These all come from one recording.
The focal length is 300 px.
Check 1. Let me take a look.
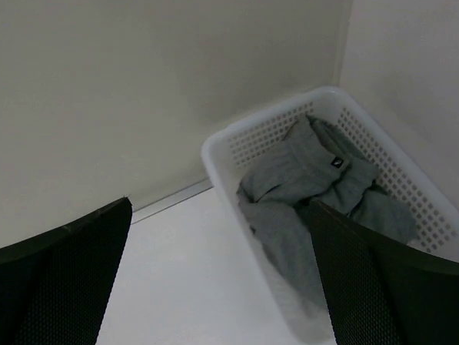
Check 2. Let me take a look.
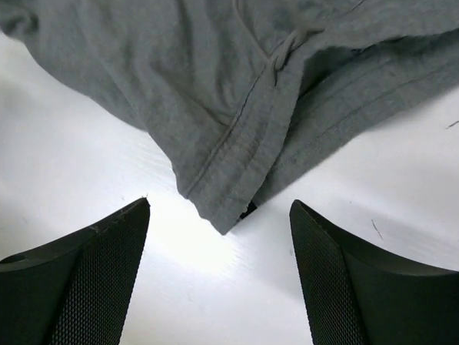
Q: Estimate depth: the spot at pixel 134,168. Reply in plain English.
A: The distance from the camera to the spot at pixel 134,168 is 30.7 cm.
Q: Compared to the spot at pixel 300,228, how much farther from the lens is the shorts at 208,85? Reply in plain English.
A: The extra depth of the shorts at 208,85 over the spot at pixel 300,228 is 13.9 cm.
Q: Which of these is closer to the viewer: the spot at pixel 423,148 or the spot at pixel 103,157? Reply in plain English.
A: In this photo, of the spot at pixel 423,148 and the spot at pixel 103,157, the one closer to the camera is the spot at pixel 423,148.
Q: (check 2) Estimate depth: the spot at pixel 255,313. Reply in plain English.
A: The camera sees the spot at pixel 255,313 at a depth of 27.9 cm.
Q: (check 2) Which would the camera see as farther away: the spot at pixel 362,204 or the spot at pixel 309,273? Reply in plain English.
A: Of the spot at pixel 362,204 and the spot at pixel 309,273, the one with the larger depth is the spot at pixel 362,204.
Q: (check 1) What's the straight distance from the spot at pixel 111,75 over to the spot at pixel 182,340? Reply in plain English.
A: The spot at pixel 111,75 and the spot at pixel 182,340 sit about 38.3 cm from each other.
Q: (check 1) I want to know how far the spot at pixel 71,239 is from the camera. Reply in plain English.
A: From the lens, the spot at pixel 71,239 is about 9.6 cm away.
